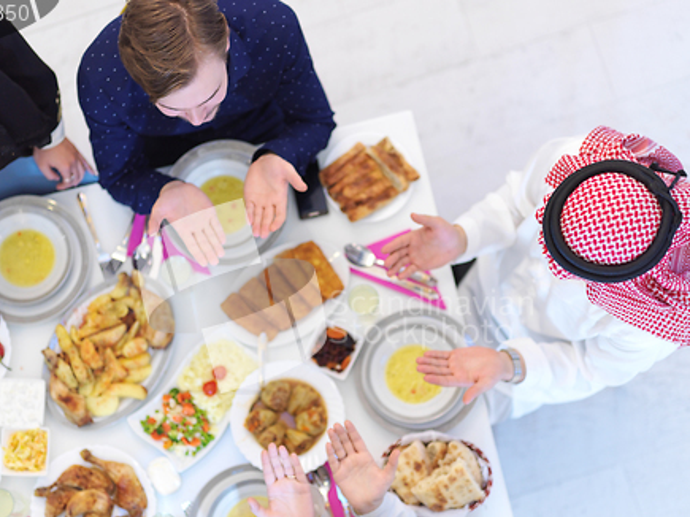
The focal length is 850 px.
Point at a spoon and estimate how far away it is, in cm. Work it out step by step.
Location: (371, 260)
Edge pixels: (345, 249), (437, 284)
Size in pixels = sqrt((437 - 345)^2 + (284 - 249)^2) = 98 px
Actual size: about 22.0 cm
Distance = focal length * actual size / size in pixels = 850 * 22.0 / 98 = 190.8 cm
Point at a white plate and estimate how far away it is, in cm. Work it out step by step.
Location: (154, 359)
Edge pixels: (89, 428), (146, 278)
Size in pixels = sqrt((146 - 89)^2 + (428 - 278)^2) = 160 px
Actual size: about 35.1 cm
Distance = focal length * actual size / size in pixels = 850 * 35.1 / 160 = 186.5 cm
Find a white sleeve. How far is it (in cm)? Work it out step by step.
Location: (584, 363)
Edge pixels: (502, 384), (676, 344)
Size in pixels = sqrt((676 - 502)^2 + (384 - 344)^2) = 179 px
Actual size: about 37.8 cm
Distance = focal length * actual size / size in pixels = 850 * 37.8 / 179 = 179.5 cm
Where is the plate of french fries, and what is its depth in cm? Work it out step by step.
Location: (110, 352)
Edge pixels: (65, 422), (156, 281)
Size in pixels = sqrt((156 - 65)^2 + (422 - 281)^2) = 168 px
Actual size: about 36.3 cm
Distance = focal length * actual size / size in pixels = 850 * 36.3 / 168 = 183.7 cm
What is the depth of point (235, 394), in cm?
179.4
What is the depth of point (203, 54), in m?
1.520
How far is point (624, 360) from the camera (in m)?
1.711
